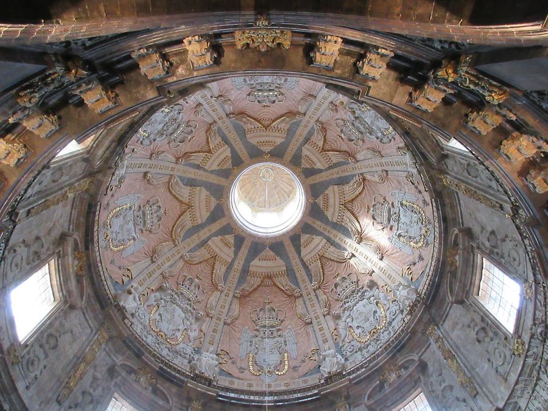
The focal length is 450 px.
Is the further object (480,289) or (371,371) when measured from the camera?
(371,371)

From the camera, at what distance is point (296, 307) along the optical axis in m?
23.8

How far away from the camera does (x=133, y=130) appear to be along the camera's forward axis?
16250 mm

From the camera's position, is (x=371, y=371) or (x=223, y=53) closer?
(x=223, y=53)

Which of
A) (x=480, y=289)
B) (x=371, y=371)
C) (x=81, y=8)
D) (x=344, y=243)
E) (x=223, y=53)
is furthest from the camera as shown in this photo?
(x=344, y=243)

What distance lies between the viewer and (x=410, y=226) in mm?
20219

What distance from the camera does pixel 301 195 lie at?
25.7 m

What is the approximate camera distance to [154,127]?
715 inches

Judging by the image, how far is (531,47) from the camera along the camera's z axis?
26.6 feet

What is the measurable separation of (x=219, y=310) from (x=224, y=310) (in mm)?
305

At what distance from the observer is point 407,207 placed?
66.1 feet

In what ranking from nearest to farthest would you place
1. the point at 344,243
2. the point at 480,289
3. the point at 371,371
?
the point at 480,289 → the point at 371,371 → the point at 344,243

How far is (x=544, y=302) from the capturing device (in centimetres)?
1248

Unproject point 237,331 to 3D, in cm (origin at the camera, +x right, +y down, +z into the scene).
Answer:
(-190, 649, 2309)

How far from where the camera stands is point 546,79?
844cm

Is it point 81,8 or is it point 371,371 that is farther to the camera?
point 371,371

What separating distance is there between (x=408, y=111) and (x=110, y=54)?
7013 mm

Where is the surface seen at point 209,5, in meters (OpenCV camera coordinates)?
(-1.33, -4.14, 9.27)

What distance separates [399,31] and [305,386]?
16848mm

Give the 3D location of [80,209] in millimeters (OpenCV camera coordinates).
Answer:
(-7394, 139, 17109)

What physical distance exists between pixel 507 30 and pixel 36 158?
9878mm

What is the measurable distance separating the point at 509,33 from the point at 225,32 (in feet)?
18.6

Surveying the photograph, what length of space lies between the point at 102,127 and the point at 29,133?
165 centimetres
